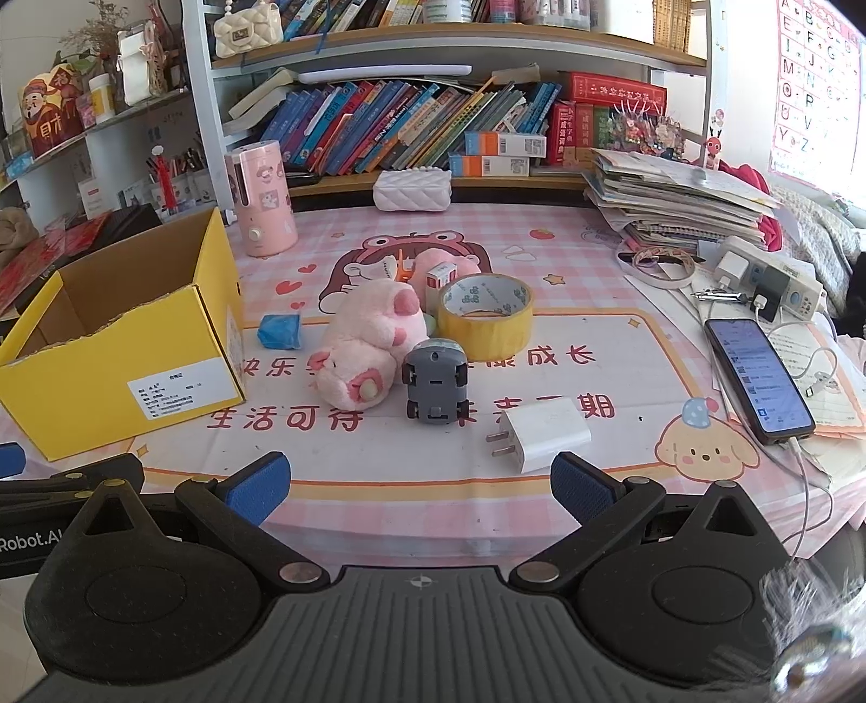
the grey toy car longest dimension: 6.0 cm
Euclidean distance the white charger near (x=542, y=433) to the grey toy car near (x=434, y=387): 7.6 cm
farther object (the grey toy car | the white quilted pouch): the white quilted pouch
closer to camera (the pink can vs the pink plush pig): the pink plush pig
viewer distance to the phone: 27.8 cm
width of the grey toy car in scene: 4.2 cm
